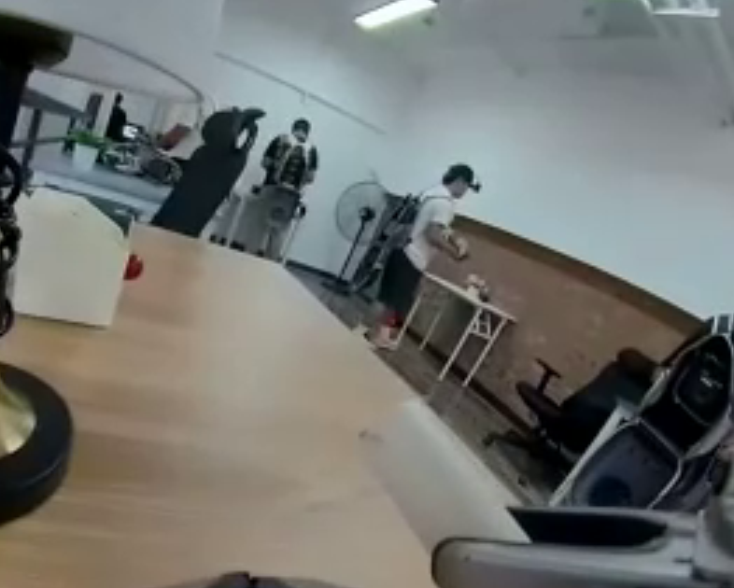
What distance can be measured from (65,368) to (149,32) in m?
0.28

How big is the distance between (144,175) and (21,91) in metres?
2.10

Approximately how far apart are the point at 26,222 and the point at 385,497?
15.88 inches

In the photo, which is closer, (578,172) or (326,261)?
(578,172)

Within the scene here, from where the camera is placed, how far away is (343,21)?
16.288 feet

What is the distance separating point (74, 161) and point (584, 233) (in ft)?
11.74

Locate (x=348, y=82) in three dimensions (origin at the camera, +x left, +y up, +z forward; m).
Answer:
(0.128, 2.631, 5.221)

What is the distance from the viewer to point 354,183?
5.59 m

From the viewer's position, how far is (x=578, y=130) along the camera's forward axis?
3744 millimetres

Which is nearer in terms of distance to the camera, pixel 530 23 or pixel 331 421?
pixel 331 421

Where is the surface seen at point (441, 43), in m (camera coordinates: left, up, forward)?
(-0.959, 2.876, 4.838)

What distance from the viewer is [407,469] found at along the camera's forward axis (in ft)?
0.62

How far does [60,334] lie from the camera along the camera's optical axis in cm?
31.7

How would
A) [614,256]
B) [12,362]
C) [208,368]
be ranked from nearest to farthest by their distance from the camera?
[12,362]
[208,368]
[614,256]

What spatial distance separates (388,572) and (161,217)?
1.47 m

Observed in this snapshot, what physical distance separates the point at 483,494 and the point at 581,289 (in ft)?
12.01

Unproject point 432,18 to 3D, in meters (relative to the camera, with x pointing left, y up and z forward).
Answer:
(-0.811, 2.890, 4.346)

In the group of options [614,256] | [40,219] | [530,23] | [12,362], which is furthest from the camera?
[530,23]

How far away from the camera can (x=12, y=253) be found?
152 millimetres

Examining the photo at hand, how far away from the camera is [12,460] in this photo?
150mm

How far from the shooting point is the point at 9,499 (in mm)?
136

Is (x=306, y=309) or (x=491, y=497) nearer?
(x=491, y=497)

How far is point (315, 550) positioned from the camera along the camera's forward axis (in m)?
0.24
